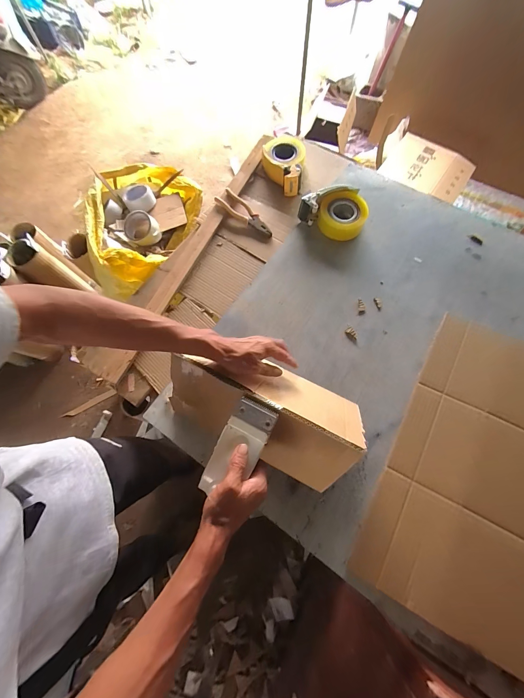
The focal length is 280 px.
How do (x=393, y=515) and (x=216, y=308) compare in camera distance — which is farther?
(x=216, y=308)

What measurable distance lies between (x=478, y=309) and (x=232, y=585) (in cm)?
129.1

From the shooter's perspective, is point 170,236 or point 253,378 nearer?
point 253,378

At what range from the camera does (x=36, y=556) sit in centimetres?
33.2

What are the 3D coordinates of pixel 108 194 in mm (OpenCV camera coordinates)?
(-493, -496, 899)

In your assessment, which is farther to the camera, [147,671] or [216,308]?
[216,308]

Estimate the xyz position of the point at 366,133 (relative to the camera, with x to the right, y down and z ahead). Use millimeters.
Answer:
(687, -1422, 1849)

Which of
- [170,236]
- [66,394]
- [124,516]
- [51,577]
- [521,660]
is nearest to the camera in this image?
[51,577]

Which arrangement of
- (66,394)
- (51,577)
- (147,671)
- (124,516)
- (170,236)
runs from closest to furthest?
(147,671) < (51,577) < (170,236) < (124,516) < (66,394)

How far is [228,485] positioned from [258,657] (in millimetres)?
1164

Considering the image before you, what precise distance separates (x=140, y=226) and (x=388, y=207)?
71.4 centimetres

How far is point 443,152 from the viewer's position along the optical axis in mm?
1438

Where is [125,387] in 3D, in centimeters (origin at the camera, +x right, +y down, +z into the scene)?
(-31.4, 8.8, 64.4)

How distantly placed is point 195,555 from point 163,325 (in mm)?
299

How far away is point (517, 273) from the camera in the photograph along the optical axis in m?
0.685

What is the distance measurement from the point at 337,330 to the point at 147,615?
0.580 m

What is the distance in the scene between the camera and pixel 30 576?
12.57 inches

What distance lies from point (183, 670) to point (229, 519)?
3.793 feet

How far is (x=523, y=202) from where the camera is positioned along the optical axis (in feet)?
5.326

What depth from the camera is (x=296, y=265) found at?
2.389 feet

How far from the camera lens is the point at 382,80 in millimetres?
1673

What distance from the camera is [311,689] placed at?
2.179ft

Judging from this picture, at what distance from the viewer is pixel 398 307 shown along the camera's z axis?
2.250ft
